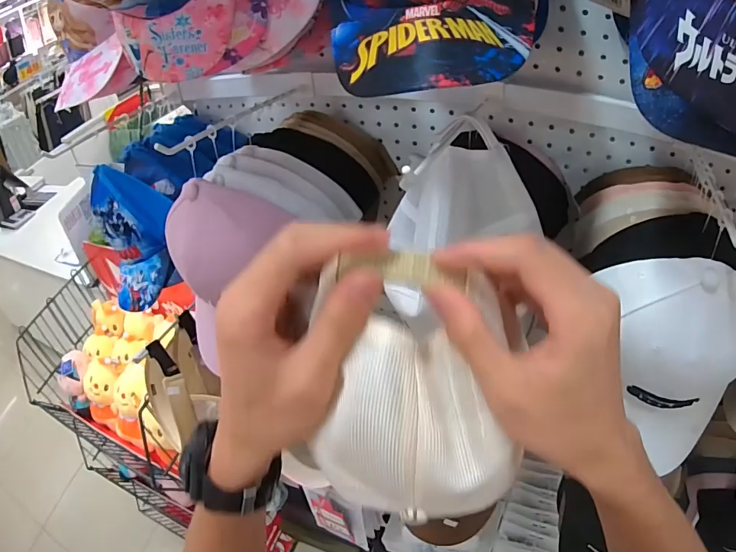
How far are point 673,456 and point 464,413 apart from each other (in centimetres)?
29.5

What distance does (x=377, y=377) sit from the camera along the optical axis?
234 mm

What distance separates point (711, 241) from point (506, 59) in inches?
7.73

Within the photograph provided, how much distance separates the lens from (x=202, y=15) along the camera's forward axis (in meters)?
0.34

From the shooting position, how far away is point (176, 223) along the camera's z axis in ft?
1.46

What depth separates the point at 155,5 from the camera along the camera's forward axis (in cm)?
30.1

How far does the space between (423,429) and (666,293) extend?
211 millimetres

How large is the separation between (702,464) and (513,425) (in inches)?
23.07

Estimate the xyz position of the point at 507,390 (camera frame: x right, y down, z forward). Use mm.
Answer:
(67, 55, 216)

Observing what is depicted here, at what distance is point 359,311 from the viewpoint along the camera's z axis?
0.777 feet

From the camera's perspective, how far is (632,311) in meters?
0.31

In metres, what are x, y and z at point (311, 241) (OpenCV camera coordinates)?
(-0.027, -0.017, 0.223)

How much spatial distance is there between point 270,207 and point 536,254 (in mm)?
311

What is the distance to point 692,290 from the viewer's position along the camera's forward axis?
0.28 metres

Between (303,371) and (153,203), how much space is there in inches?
18.09

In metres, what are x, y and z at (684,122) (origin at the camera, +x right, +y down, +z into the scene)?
(0.178, -0.095, 0.216)

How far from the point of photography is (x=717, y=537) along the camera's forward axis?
0.47 m

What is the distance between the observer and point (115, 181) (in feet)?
1.84
